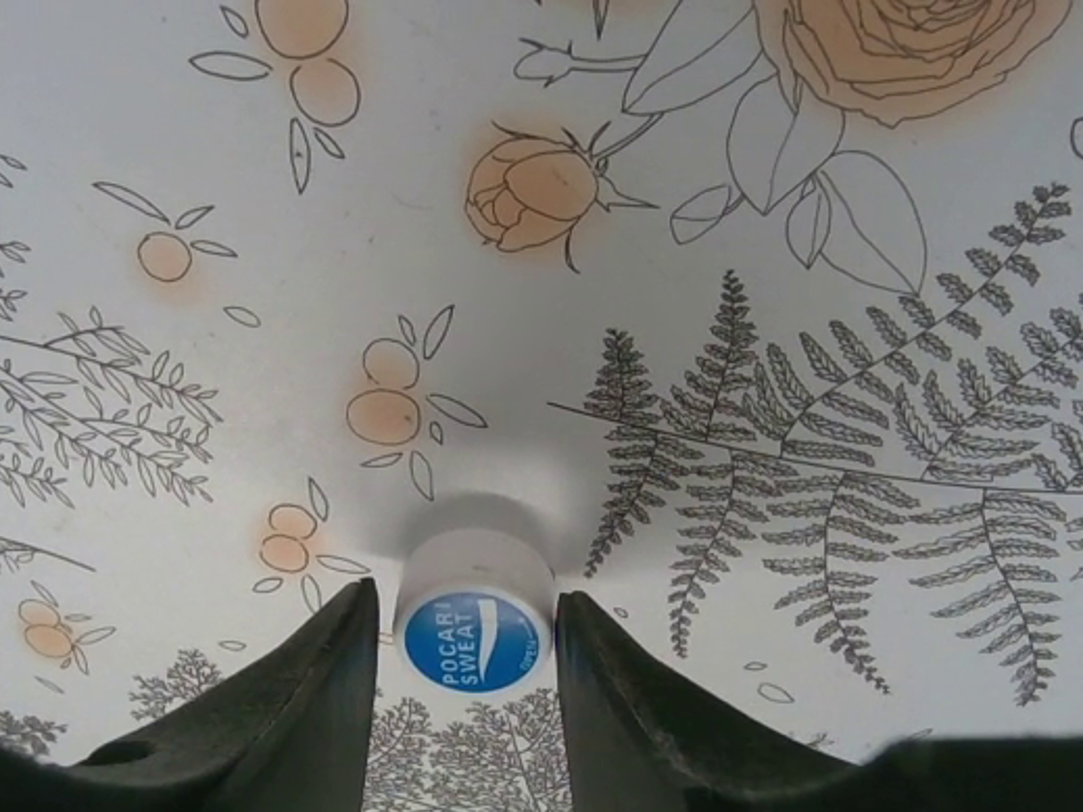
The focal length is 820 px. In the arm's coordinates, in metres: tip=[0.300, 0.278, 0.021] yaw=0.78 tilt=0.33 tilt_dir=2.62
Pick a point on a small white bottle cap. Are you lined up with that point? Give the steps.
Small white bottle cap: pixel (478, 589)
Going straight down, the gripper lands at: (466, 603)
Offset right in the image ≈ 0.003 m
Offset up in the image ≈ 0.011 m
Image right, in the arm's axes = (cos(yaw), sin(yaw)) = (cos(0.78), sin(0.78)) = (0.711, 0.703)
Image up, in the arm's axes = (-sin(yaw), cos(yaw)) = (-0.703, 0.711)
Move = offset right × image right + offset up × image up = 0.003 × (0.711, 0.703) + 0.011 × (-0.703, 0.711) = (-0.006, 0.010) m
Goal = tip + move = (0.300, 0.278) + (-0.006, 0.010) = (0.294, 0.288) m
Length of the move = √((-0.006)² + 0.010²) = 0.012 m
Lined up (within 0.02 m)? 0.012 < 0.02, so yes
